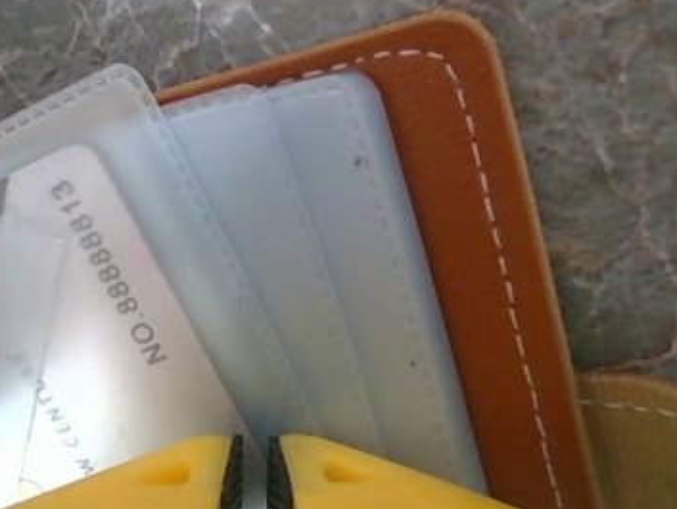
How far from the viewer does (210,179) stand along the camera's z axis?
0.081 m

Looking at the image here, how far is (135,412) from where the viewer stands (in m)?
0.091

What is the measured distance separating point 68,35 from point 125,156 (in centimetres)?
1.9

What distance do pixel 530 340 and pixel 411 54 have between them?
1.25 inches

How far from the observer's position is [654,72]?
2.77 inches

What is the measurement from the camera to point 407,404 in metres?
0.086

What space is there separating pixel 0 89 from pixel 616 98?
7.3 cm

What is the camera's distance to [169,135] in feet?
0.263

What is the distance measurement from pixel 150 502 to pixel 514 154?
0.048 meters

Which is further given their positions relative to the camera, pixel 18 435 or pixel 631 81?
pixel 18 435

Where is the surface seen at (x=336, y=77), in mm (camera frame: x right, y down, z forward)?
(0, -18, 75)

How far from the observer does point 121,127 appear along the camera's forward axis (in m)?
0.080

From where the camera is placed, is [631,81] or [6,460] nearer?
[631,81]

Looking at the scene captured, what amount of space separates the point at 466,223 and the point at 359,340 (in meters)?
0.018

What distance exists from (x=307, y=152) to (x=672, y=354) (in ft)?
0.139

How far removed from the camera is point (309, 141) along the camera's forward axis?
7.7cm

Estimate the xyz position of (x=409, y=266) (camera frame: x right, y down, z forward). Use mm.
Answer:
(7, 1, 80)

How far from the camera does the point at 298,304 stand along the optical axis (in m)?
0.084

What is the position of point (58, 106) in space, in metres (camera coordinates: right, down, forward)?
(-0.031, -0.017, 0.081)

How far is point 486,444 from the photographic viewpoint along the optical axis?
0.284ft
